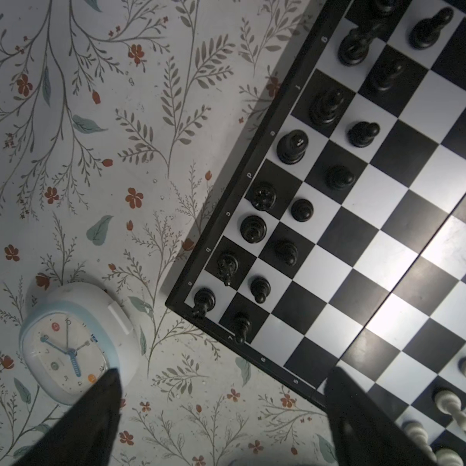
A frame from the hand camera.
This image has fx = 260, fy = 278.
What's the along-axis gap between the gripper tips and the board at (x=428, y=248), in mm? 98 millimeters
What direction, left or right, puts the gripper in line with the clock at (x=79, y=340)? Left
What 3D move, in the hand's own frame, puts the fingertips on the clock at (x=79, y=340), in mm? 124 millimeters left, 94 millimeters down and 106 millimeters forward
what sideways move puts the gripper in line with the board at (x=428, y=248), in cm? 14.8 centimeters right
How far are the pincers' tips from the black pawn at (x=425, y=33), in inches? 8.5 inches
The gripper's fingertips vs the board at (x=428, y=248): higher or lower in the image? Lower
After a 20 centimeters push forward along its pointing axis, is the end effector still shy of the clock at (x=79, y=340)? Nope
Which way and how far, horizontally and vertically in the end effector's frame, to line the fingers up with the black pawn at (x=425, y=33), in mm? 125 millimeters right and 118 millimeters up
